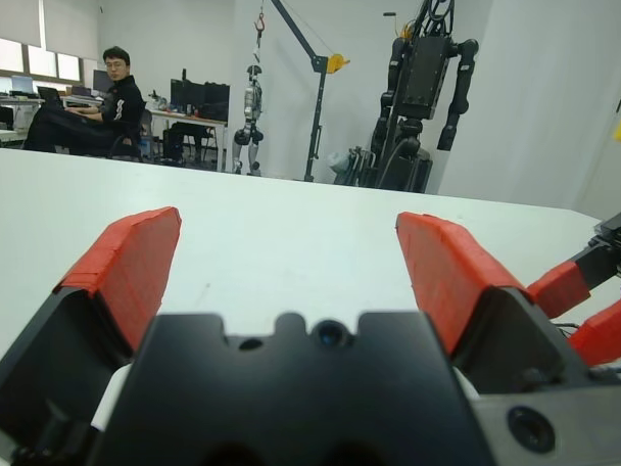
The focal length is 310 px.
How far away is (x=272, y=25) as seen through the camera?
1873 millimetres

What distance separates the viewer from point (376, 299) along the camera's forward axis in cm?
26.8

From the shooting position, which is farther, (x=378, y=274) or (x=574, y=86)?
(x=574, y=86)

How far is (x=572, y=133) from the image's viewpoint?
1933 millimetres

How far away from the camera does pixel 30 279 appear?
0.19 m

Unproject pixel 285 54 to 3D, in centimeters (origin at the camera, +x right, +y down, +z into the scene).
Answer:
(-15.7, -109.7, 193.6)

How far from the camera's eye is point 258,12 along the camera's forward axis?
187.2 centimetres

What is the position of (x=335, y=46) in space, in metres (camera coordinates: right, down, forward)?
(0.157, -1.195, 2.038)

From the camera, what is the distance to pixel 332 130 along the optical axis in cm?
219.7

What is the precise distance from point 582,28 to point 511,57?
42.6 centimetres

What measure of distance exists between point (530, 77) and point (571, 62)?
241 mm

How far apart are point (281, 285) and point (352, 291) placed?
6.4cm

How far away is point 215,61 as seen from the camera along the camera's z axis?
3.00 metres

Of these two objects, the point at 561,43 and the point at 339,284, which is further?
the point at 561,43

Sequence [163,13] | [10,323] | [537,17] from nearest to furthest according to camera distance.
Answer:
[10,323] → [537,17] → [163,13]

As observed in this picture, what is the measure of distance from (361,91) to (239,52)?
2.697 feet

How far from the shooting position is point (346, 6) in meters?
1.99

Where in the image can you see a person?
[110, 92]
